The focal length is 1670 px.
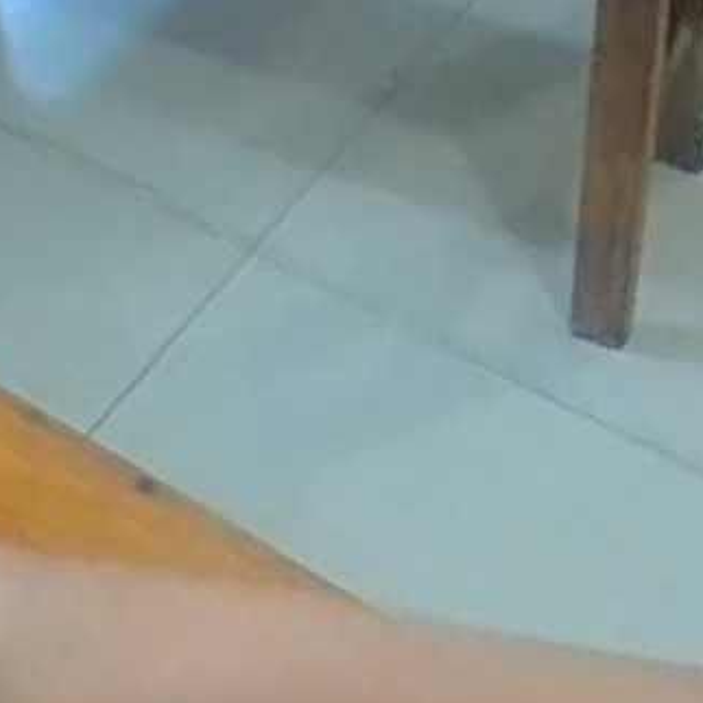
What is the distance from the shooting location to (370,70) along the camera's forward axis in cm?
170.6

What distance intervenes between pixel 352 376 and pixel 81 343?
257 mm

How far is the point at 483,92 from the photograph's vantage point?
1.670 metres

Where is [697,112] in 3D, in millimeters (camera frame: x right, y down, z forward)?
(323, -224, 1572)

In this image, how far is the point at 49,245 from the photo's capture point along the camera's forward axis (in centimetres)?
153.3

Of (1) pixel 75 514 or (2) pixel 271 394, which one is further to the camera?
(2) pixel 271 394

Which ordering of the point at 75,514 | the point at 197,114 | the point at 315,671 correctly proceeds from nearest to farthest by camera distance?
the point at 315,671 < the point at 75,514 < the point at 197,114

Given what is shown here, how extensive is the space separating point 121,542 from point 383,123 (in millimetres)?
1299

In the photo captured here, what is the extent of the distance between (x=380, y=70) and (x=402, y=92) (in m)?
0.032

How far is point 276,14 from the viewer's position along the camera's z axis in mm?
1702

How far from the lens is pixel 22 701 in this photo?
0.306 metres

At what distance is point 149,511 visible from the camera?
45.8 cm

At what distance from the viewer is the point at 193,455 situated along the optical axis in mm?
1549

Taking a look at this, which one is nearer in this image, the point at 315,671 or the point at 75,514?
the point at 315,671

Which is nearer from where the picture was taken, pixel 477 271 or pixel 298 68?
pixel 477 271

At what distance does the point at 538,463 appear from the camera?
1462 millimetres

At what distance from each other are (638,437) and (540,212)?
13.84 inches

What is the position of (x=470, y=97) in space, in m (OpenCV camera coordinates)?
(0.119, -0.256, 1.677)

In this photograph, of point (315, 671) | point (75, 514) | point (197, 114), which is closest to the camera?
point (315, 671)

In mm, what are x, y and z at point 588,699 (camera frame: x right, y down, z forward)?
(45, 67, 331)

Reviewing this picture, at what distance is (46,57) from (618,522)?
0.735 meters

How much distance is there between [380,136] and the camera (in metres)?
1.719

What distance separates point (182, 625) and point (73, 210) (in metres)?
1.240
